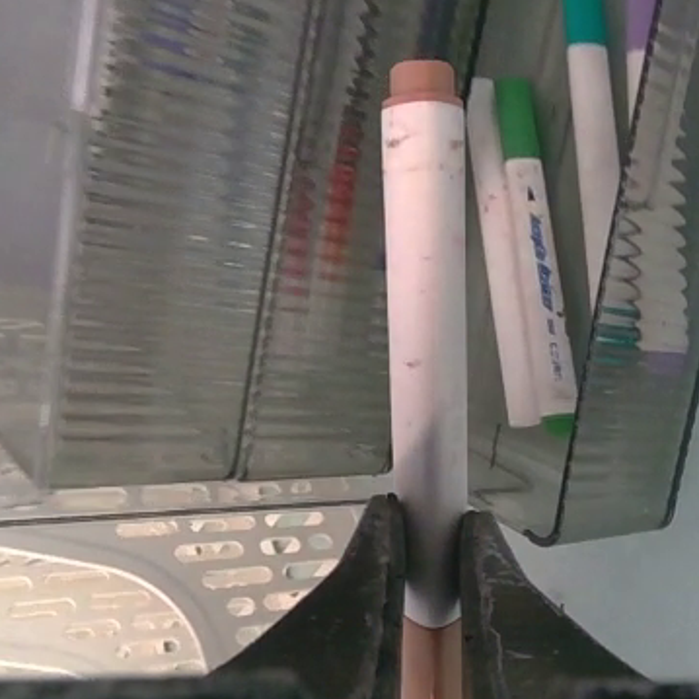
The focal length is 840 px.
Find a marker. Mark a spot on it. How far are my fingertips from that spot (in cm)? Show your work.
Where the fingertips would meet: pixel (445, 522), depth ≈ 14.9 cm
Marker: pixel (423, 127), depth ≈ 12.7 cm
Forward = object depth - fingertip depth = 12.7 - 14.9 = -2.2 cm
Right of the fingertips ≈ -0.3 cm
Down from the fingertips ≈ -6.2 cm
Total distance = sqrt(forward^2 + right^2 + down^2) = sqrt((-2.2)^2 + (-0.3)^2 + (-6.2)^2) = 6.6 cm
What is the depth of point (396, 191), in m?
0.13
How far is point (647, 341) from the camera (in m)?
0.21
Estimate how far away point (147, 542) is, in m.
0.30
